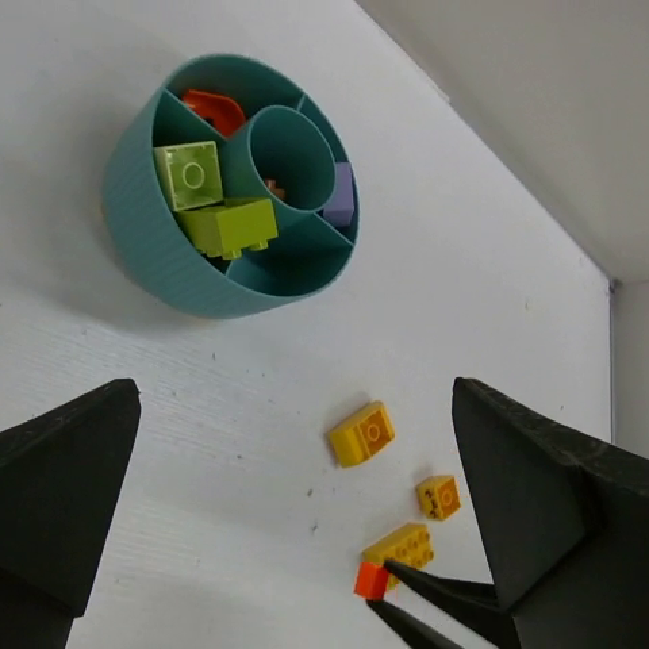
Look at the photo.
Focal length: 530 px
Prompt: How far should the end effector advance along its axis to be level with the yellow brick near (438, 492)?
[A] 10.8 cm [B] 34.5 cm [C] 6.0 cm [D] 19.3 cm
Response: A

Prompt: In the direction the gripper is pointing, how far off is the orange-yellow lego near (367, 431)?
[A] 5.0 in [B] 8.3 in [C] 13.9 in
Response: A

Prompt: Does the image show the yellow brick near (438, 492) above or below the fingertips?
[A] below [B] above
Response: A

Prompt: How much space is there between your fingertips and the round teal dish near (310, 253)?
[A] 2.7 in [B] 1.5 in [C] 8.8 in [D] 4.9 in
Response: C

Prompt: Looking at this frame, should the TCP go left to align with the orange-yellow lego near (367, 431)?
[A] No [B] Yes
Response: A

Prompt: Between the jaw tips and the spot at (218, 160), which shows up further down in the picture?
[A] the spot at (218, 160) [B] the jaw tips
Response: B

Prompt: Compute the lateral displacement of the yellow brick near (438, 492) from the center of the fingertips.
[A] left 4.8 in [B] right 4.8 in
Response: B

